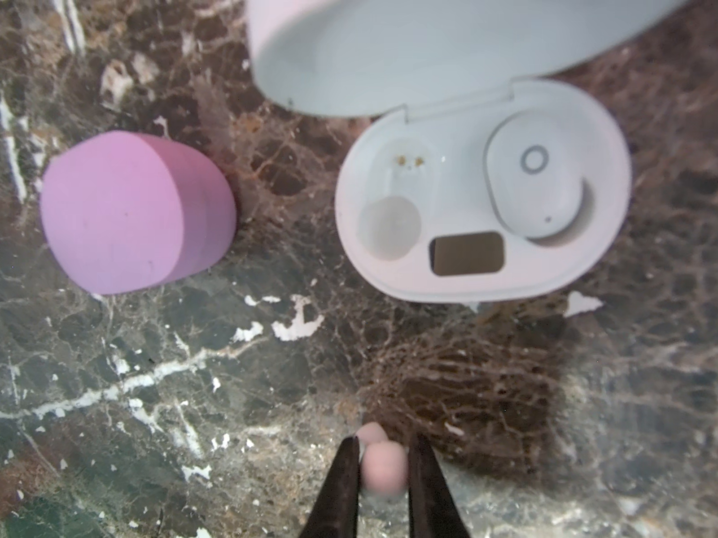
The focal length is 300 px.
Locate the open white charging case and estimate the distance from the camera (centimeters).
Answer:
(466,279), 6.5 centimeters

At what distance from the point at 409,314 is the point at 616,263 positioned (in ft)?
0.177

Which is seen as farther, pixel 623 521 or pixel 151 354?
pixel 151 354

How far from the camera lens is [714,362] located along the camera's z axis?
65 mm

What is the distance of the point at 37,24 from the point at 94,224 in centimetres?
8.6

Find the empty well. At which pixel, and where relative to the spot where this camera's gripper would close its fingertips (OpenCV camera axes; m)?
(401, 186), offset (0.004, -0.071, -0.025)

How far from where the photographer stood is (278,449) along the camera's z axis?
4.78 inches

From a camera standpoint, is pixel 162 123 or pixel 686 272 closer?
pixel 686 272

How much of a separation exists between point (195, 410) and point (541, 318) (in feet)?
0.459

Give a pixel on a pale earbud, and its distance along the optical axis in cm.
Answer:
(384,473), 8.3 cm

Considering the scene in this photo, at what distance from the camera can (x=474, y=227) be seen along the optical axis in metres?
0.063

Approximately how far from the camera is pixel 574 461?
0.080 meters

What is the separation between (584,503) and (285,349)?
10.3 cm

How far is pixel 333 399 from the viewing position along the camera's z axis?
0.107m

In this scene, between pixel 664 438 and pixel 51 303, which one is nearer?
pixel 664 438

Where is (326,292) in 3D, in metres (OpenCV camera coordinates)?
(-0.010, 0.007, 0.100)

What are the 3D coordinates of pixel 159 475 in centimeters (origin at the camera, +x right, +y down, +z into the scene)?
(-9.8, 9.6, 15.4)

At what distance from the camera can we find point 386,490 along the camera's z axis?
3.24 inches

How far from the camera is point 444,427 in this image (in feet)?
0.306

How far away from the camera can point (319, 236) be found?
0.318ft
